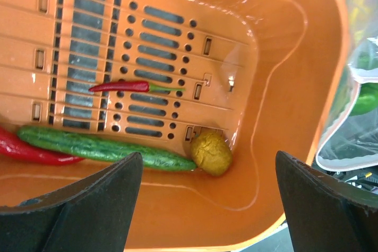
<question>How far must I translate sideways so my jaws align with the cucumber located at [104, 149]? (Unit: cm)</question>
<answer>12.9 centimetres to the left or so.</answer>
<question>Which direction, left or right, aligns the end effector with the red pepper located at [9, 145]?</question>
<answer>Hmm, left.</answer>
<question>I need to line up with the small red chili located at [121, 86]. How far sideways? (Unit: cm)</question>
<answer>Close to 11.0 centimetres to the left.</answer>
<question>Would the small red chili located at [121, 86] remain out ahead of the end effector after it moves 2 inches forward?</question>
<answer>Yes</answer>
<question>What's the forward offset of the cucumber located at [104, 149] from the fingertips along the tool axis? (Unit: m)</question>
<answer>0.080 metres ahead.</answer>
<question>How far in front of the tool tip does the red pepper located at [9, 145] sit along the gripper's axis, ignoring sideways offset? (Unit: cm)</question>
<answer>7.0 centimetres more.</answer>
